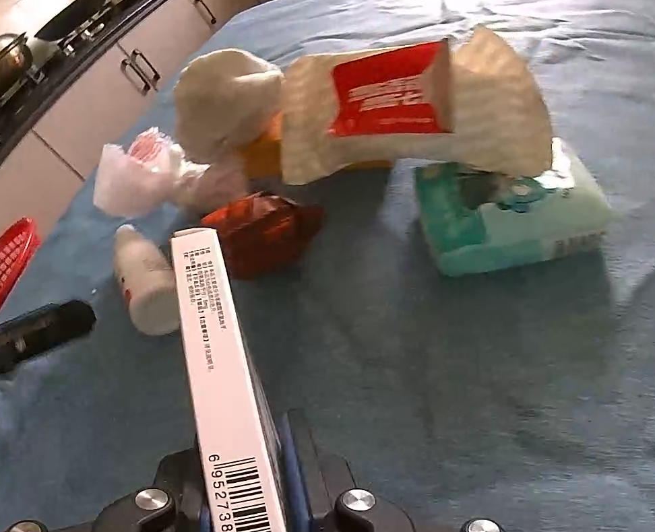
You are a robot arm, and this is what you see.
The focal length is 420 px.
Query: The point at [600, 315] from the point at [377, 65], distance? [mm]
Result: 137
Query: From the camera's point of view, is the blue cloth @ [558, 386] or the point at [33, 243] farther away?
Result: point at [33, 243]
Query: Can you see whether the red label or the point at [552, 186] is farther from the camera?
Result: red label
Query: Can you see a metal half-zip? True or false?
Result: False.
